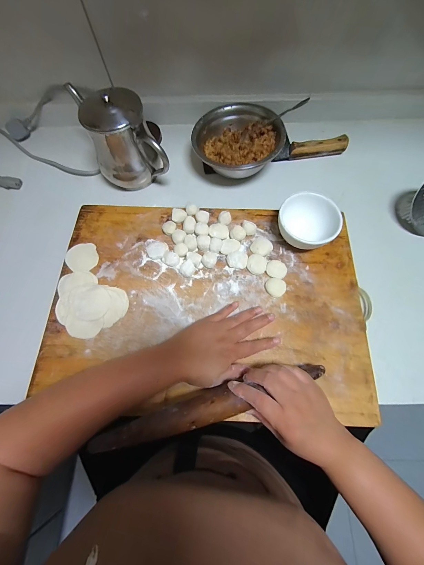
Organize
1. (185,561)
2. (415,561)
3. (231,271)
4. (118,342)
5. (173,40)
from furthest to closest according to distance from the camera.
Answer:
(173,40), (231,271), (118,342), (415,561), (185,561)

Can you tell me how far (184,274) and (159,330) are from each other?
10.0 cm

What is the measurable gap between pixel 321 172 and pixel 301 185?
51 mm

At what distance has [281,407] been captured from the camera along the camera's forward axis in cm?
28.0

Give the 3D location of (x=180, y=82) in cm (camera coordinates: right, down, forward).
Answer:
(-7.3, -45.8, 56.0)

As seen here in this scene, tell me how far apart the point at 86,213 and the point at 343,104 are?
0.62m

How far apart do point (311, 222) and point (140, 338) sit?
0.34 meters

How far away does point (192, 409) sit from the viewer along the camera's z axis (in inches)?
11.65

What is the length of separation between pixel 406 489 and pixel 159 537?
269mm

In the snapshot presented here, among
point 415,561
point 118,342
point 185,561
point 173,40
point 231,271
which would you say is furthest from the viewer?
point 173,40

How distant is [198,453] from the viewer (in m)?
0.36

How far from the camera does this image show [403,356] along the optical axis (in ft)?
1.37

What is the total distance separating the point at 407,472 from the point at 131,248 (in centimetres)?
177.2

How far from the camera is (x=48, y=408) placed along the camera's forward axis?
0.26 m

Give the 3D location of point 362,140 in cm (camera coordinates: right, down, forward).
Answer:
(33.0, -31.2, 53.9)

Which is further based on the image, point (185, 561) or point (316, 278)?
point (316, 278)

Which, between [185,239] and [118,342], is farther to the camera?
[185,239]

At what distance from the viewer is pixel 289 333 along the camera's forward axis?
38.0 centimetres

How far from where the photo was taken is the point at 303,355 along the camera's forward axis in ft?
1.22

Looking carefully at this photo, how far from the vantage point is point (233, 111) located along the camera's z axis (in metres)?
0.50

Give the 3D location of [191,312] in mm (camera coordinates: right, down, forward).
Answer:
(-32, 48, 394)

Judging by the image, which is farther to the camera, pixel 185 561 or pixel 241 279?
pixel 241 279

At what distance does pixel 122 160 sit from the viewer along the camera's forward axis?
0.45m
